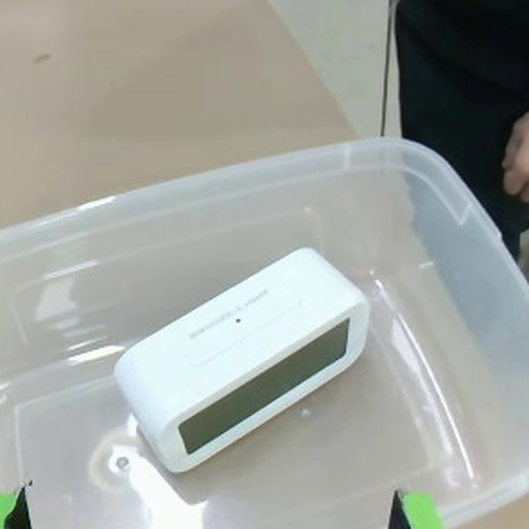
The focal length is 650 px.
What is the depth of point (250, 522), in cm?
34.5
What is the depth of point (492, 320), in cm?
31.3
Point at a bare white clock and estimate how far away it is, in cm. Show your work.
Pixel: (244, 357)
Edges: (138, 421), (360, 289)
Size in the image = √((360 - 138)² + (421 - 289)²) = 258 px
Physical size ≈ 13.3 cm
Distance = focal length · physical size / size in the image = 650 · 13.3 / 258 = 33.5 cm
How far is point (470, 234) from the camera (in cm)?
31.5
